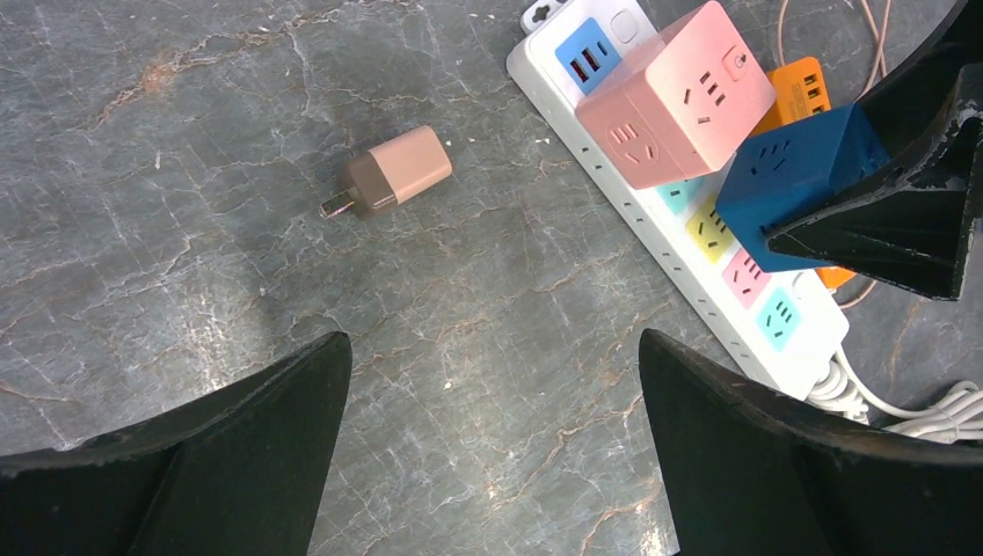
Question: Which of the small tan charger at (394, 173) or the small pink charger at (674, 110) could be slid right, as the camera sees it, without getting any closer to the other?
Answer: The small pink charger

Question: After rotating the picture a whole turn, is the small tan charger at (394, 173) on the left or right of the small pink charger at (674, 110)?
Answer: Left

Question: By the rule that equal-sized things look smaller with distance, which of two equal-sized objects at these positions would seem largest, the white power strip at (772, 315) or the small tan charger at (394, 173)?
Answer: The small tan charger

